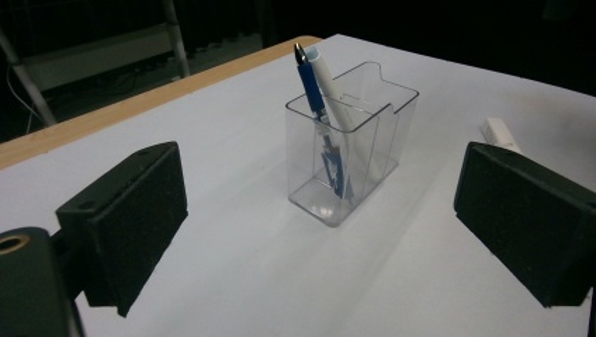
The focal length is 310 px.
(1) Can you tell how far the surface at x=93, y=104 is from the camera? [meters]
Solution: 1.774 m
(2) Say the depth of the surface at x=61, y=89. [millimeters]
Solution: 1773 mm
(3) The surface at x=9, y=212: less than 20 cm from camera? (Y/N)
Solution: N
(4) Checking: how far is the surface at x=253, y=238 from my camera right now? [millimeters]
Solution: 266 mm
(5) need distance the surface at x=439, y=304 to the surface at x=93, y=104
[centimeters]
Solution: 208.1 cm
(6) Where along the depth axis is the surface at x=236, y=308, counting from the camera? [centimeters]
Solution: 21.8 cm
